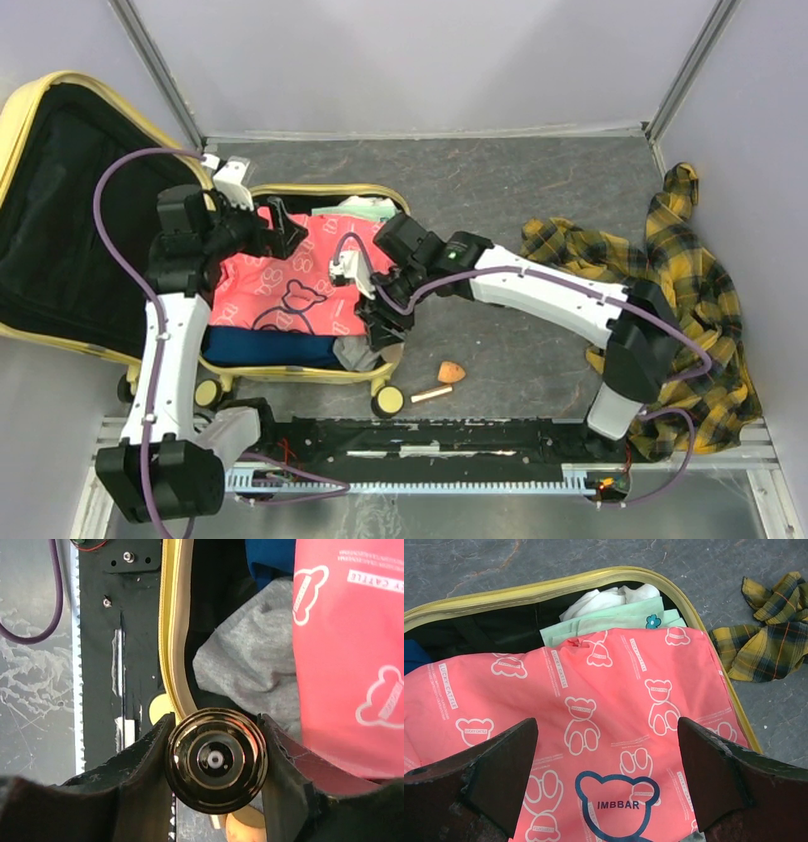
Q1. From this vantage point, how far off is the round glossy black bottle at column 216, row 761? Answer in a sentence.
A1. The camera is 10.3 cm from the round glossy black bottle at column 216, row 761.

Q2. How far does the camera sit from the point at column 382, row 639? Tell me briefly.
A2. Close to 14.7 cm.

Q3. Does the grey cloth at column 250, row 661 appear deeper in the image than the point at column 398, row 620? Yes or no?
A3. Yes.

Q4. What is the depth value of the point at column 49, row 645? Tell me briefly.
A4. Roughly 37.6 cm from the viewpoint.

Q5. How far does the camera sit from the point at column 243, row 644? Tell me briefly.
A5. 20.8 cm.

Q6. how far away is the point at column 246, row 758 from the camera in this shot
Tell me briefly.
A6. Around 9.1 cm.

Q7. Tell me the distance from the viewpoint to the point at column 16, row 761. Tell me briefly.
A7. Around 41.3 cm.

